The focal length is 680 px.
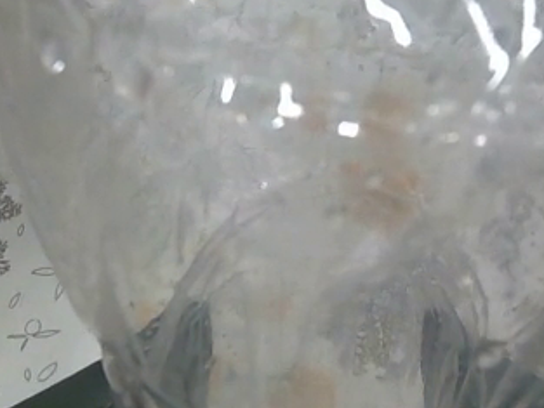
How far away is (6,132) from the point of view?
0.918 ft

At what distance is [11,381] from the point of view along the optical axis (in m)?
0.289

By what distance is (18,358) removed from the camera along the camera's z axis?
0.292 m

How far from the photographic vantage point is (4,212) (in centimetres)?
31.9
